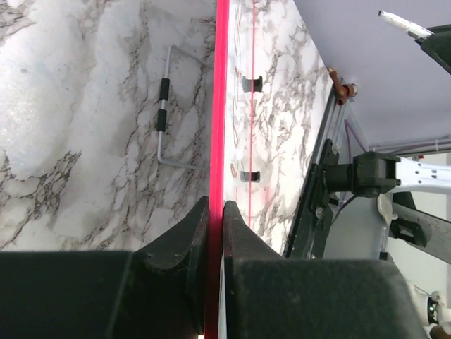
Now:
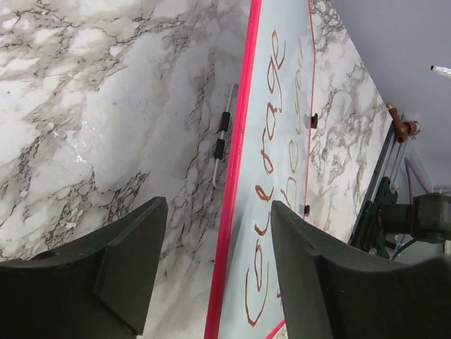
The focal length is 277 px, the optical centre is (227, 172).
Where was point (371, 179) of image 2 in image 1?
[316, 142]
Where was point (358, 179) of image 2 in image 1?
[304, 142]
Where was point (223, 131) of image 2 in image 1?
[163, 100]
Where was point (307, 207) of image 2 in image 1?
[258, 173]
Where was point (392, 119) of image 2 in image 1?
[332, 81]
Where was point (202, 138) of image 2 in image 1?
[141, 108]
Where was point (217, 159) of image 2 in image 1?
[160, 132]
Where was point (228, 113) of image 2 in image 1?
[167, 79]
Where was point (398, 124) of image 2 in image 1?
[338, 87]
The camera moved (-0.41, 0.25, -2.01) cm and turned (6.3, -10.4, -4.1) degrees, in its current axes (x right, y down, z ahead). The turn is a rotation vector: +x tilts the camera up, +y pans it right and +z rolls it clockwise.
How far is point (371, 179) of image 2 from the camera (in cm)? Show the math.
In image 1: (316, 142)
Lens distortion: small
Corrected for the turn = (316, 142) rotated by (-6.3, 10.4, 4.1) degrees = (376, 180)
Disparity in x = 376 - 371 = 5 px, too small to triangulate
Depth by eye ≈ 61.2 cm
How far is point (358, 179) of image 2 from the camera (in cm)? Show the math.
In image 1: (304, 142)
Lens distortion: small
Corrected for the turn = (304, 142) rotated by (-6.3, 10.4, 4.1) degrees = (362, 179)
Disparity in x = 362 - 358 = 4 px, too small to triangulate
Depth by eye ≈ 57.8 cm
